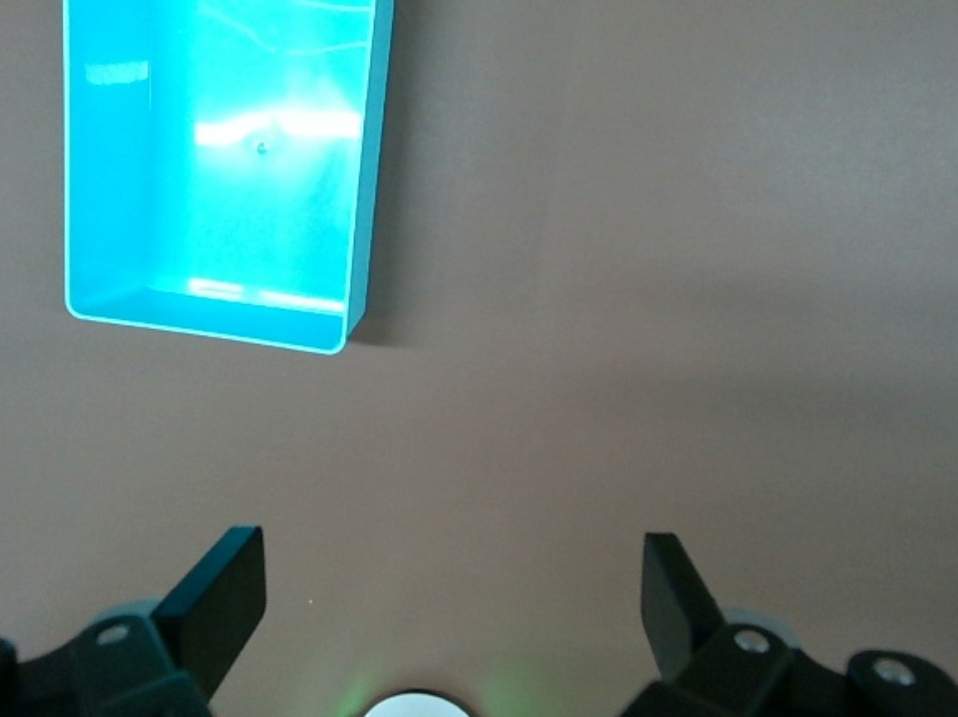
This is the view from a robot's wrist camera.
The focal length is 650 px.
1. What translation of the gripper, in its own frame, lands the fingertips on the bin seen at column 364, row 136? Round it. Write numbers in words.
Ten centimetres to the left, eighteen centimetres up and thirty-seven centimetres forward.
